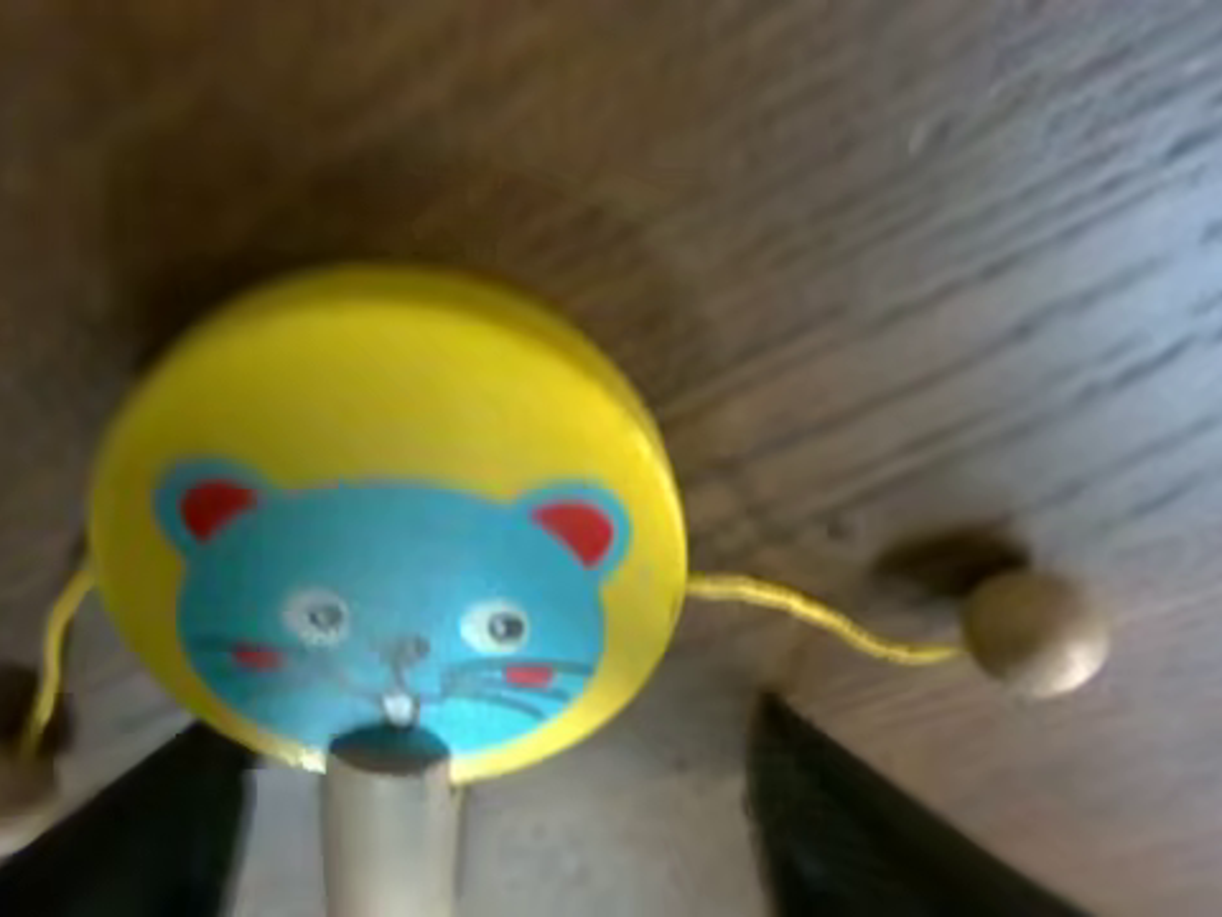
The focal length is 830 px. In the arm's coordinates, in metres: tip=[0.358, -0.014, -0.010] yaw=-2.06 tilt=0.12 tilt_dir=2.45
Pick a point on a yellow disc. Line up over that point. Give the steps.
Yellow disc: pixel (385, 513)
Where the gripper would land: (497, 752)
Offset right in the picture: about -0.009 m
Offset up in the picture: about 0.042 m
Picture right, in the arm's axes = (cos(yaw), sin(yaw)) = (cos(-2.06), sin(-2.06)) = (-0.470, -0.883)
Picture up, in the arm's axes = (-sin(yaw), cos(yaw)) = (0.883, -0.470)
Move = offset right * picture right + offset up * picture up = -0.009 * (-0.470, -0.883) + 0.042 * (0.883, -0.470) = (0.041, -0.012) m
Target = tip + move = (0.358, -0.014) + (0.041, -0.012) = (0.399, -0.026) m
Distance to move = sqrt(0.041^2 + (-0.012)^2) = 0.043 m
Lined up before moving (within 0.02 m)? 0.043 >= 0.02, so no
